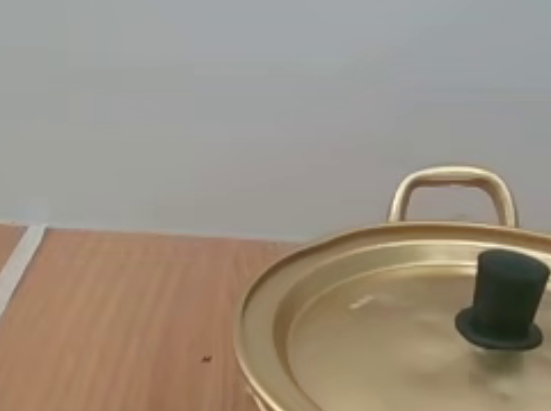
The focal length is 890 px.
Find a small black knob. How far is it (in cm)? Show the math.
Location: (510, 279)
Edge pixels: (496, 347), (509, 250)
Span in the image = sqrt((509 - 496)^2 + (347 - 250)^2) = 98 px
True span: about 3.0 cm
Depth = focal length * true span / span in the image = 890 * 3.0 / 98 = 27.2 cm
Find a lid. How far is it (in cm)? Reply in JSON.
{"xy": [494, 368], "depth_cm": 26.3}
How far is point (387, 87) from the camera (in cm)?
44.7
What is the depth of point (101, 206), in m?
0.48
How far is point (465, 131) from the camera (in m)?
0.46
